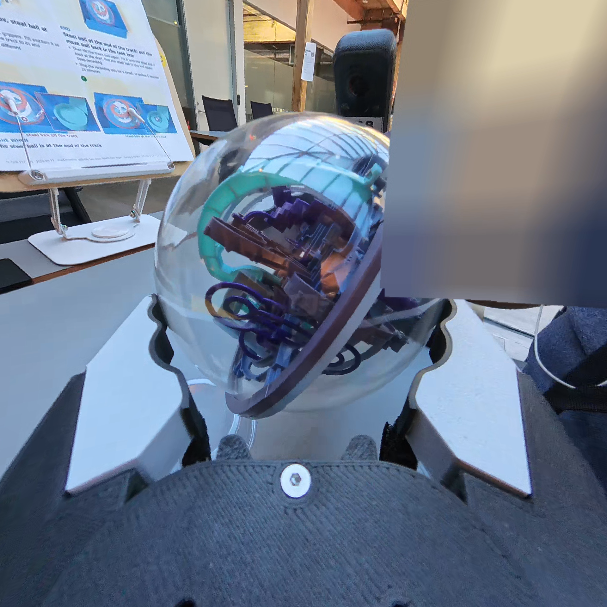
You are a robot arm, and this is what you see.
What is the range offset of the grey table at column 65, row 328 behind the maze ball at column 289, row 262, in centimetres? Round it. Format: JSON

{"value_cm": 22}

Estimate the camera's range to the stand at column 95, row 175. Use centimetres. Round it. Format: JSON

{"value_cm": 38}

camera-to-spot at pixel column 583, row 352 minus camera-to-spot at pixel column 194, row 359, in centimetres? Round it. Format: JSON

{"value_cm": 14}

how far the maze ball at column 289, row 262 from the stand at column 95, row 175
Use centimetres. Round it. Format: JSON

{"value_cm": 46}

